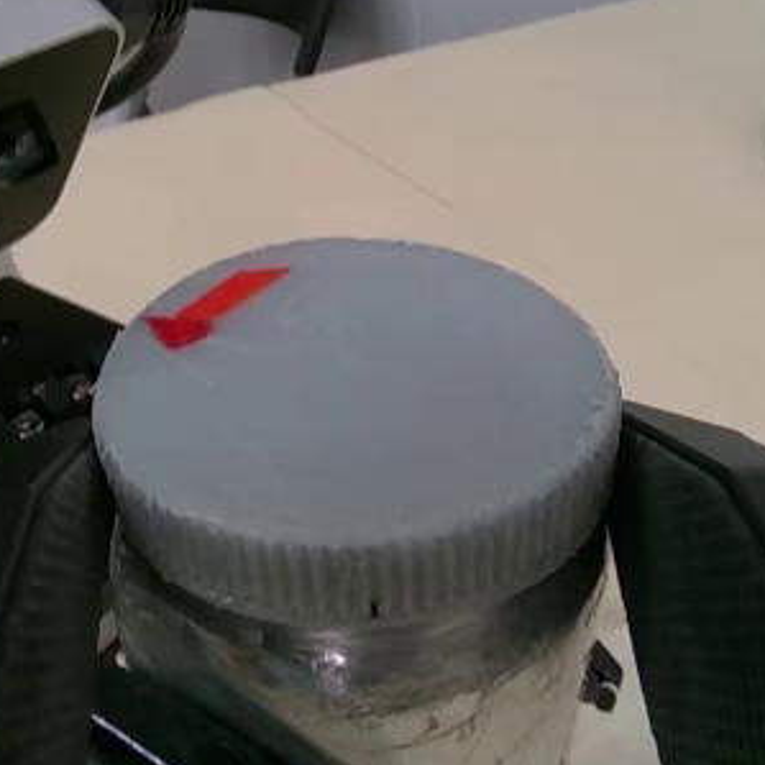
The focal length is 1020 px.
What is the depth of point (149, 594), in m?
0.09
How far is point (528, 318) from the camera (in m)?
0.10
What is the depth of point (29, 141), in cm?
12.3
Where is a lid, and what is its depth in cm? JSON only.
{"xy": [354, 431], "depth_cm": 8.9}
